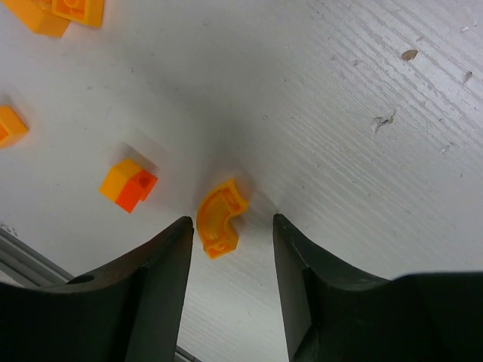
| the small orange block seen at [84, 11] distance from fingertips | 11.1 cm |
